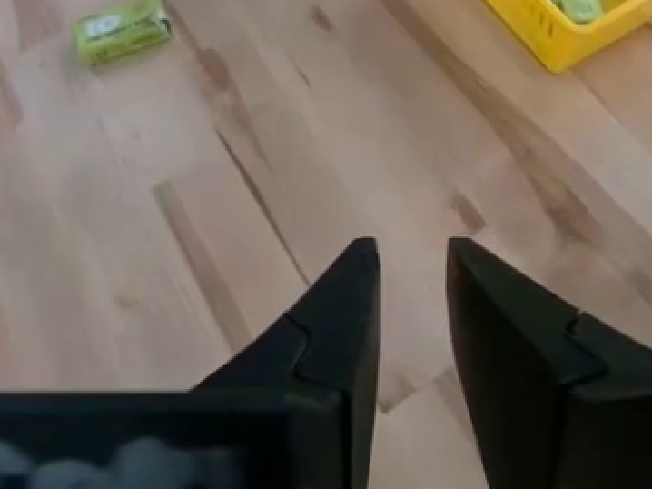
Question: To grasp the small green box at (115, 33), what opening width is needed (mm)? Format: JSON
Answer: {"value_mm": 29}

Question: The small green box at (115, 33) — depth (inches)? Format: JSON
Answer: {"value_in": 13}

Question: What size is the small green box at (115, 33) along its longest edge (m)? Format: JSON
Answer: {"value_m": 0.05}

